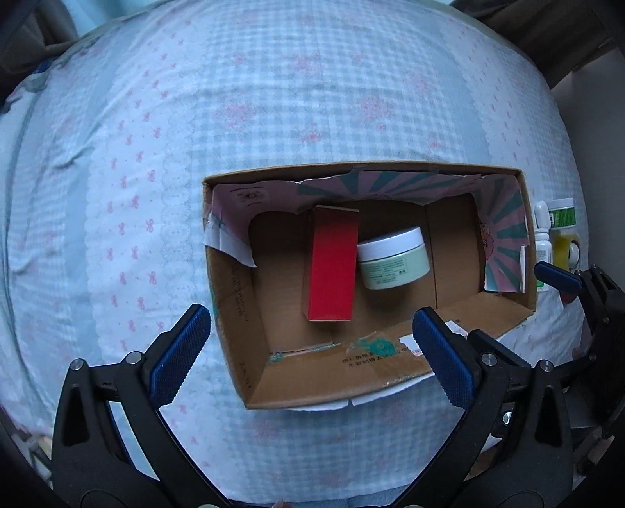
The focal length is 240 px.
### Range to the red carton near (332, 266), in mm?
207 millimetres

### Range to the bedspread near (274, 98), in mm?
250 millimetres

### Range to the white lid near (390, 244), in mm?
193 millimetres

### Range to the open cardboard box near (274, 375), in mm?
183 millimetres

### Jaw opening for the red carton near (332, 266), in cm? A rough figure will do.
4 centimetres

